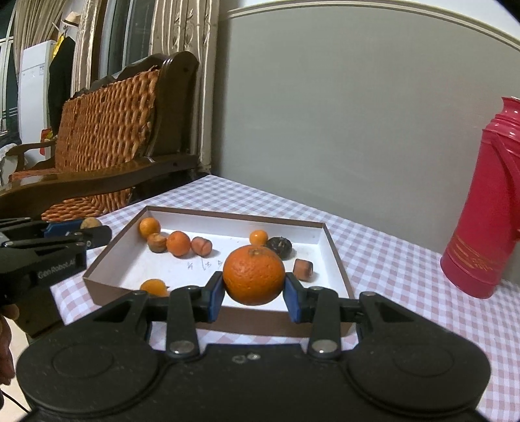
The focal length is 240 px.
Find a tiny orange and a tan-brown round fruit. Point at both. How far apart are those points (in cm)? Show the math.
Tiny orange: pixel (259, 237), depth ≈ 39.7 cm
Tan-brown round fruit: pixel (157, 242), depth ≈ 36.1 cm
Difference across the image ≈ 16.1 cm
Depth difference = 39.7 − 36.1 = 3.6 cm
Straight-line distance = √(difference across the image² + depth difference²) = √(16.1² + 3.6²) = 16.5 cm
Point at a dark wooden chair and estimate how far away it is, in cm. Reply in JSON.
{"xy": [107, 129], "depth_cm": 76.9}
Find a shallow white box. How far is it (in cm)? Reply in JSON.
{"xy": [334, 256], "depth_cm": 34.0}
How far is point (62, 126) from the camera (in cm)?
127.8
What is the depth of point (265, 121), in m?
0.63
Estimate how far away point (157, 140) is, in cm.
63.8
